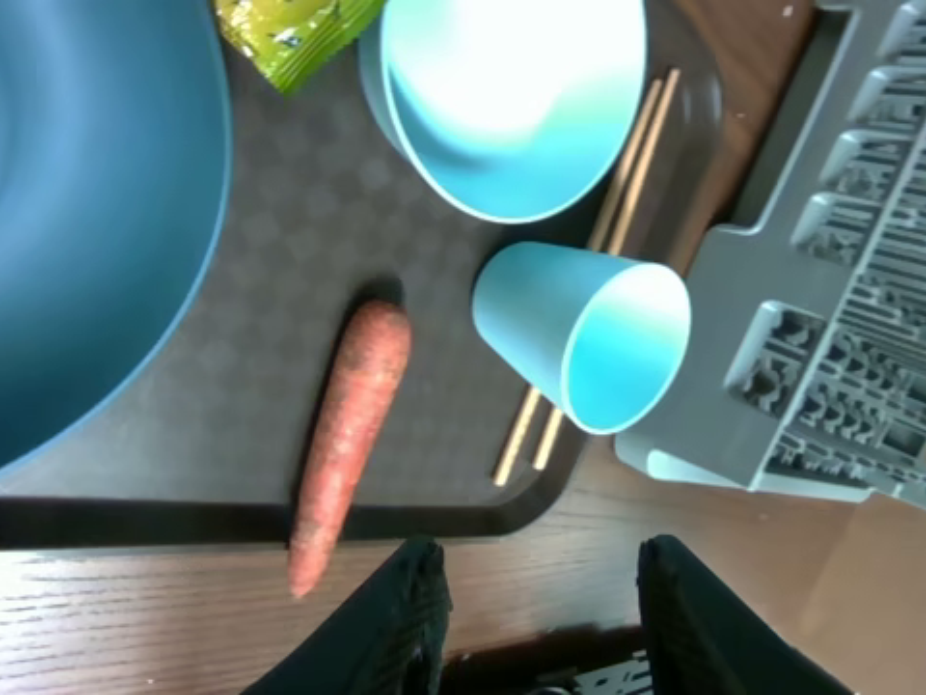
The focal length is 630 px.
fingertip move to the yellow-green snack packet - 74 mm to the left; 75 mm up; 139 mm forward
